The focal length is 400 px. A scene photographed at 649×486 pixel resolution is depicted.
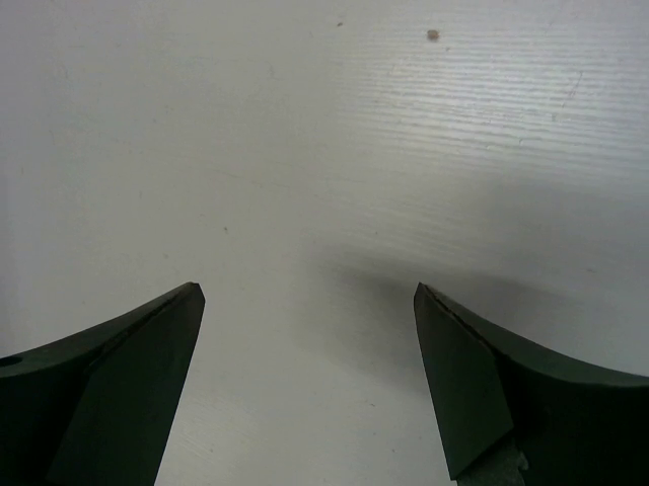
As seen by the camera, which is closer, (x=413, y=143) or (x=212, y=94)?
(x=413, y=143)

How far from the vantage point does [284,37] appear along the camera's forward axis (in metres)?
0.245

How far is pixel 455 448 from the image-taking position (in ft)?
0.347

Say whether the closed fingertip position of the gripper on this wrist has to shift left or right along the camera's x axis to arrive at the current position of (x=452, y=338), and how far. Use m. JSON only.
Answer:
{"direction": "right", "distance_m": 0.041}

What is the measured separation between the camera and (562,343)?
21.3cm

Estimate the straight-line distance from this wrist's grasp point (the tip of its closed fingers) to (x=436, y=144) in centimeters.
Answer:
12.3

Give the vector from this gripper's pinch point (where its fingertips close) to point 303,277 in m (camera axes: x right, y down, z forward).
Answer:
(-0.008, 0.003, 0.126)

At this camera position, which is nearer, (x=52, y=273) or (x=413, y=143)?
(x=413, y=143)

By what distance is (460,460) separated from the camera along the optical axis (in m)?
0.101

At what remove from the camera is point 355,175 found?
244 millimetres

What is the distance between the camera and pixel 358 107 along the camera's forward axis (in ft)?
0.770

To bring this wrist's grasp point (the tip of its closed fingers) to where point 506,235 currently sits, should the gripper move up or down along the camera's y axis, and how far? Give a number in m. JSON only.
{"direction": "up", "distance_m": 0.024}

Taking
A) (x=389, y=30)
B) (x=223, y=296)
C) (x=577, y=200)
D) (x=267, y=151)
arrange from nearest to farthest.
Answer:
(x=577, y=200) → (x=389, y=30) → (x=267, y=151) → (x=223, y=296)

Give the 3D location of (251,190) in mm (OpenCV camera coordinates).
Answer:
(-51, -41, 279)

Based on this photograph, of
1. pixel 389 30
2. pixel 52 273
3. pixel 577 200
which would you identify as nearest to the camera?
pixel 577 200

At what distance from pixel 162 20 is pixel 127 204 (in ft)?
0.480

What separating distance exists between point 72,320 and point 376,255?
0.342 meters

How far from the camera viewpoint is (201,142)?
0.948ft

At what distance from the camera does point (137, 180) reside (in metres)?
0.325

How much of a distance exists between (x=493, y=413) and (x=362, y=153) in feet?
0.597

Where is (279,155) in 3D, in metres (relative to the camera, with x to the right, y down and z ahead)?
(-0.030, -0.062, 0.264)

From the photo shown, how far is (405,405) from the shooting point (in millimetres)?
262

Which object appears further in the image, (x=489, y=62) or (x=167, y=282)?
(x=167, y=282)

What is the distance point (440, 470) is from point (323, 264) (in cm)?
15.7

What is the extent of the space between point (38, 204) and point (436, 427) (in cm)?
41.6

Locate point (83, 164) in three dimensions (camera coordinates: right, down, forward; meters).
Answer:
(-0.215, -0.075, 0.350)

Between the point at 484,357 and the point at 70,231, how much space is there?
40.6cm
